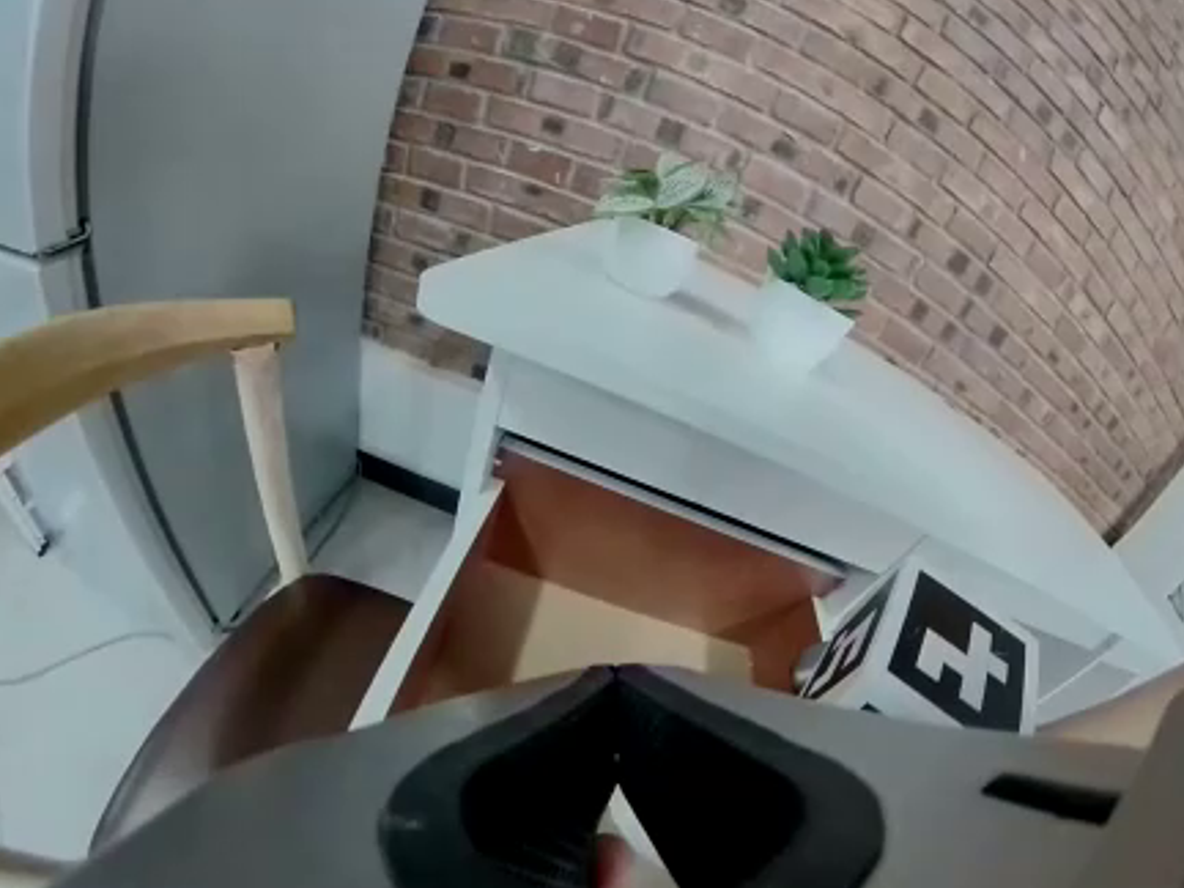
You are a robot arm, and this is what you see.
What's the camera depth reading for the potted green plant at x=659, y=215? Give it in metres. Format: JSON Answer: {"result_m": 0.218}
